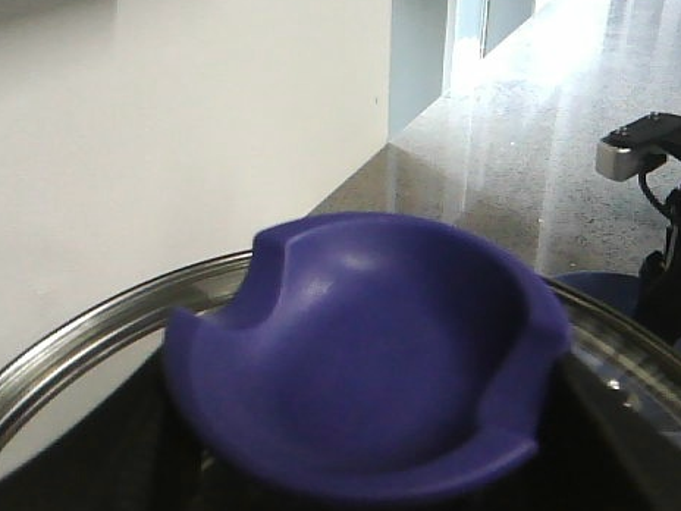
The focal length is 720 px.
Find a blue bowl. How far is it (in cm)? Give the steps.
Pixel: (379, 356)
Endpoints: (218, 312), (541, 410)
Span in pixels = sqrt((541 - 218)^2 + (410 - 312)^2) = 338 px
True span: about 5.2 cm
Distance from the camera = focal length * true span / span in pixels = 720 * 5.2 / 338 = 11.1 cm
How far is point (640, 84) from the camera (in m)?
1.047
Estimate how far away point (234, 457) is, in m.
0.094
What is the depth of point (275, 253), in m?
0.124
